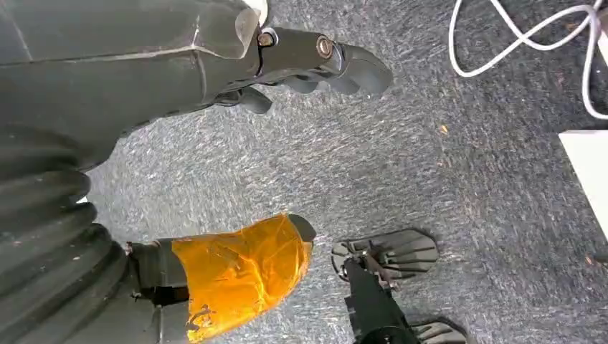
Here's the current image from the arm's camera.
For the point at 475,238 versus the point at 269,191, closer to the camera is the point at 475,238.
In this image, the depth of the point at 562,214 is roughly 48.9 cm.
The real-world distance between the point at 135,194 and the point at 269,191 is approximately 52.9 cm.
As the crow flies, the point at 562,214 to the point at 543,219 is 2.7 cm.
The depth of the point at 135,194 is 99.9 cm.
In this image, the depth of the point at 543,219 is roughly 50.3 cm.
